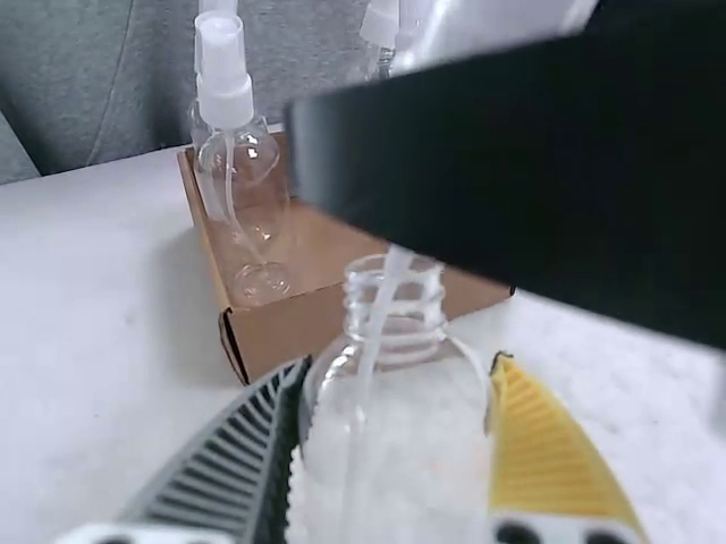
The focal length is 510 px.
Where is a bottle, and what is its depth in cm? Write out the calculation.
Pixel: (243, 189)
Edges: (195, 166), (278, 149)
Size in the image = sqrt((278 - 195)^2 + (166 - 149)^2) = 85 px
Actual size ≈ 4.2 cm
Depth = focal length * actual size / size in the image = 510 * 4.2 / 85 = 25.2 cm
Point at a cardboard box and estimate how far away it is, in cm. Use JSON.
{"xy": [263, 337], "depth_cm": 24.0}
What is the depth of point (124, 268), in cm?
33.5
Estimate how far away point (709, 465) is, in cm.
21.2
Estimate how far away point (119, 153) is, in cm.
45.0
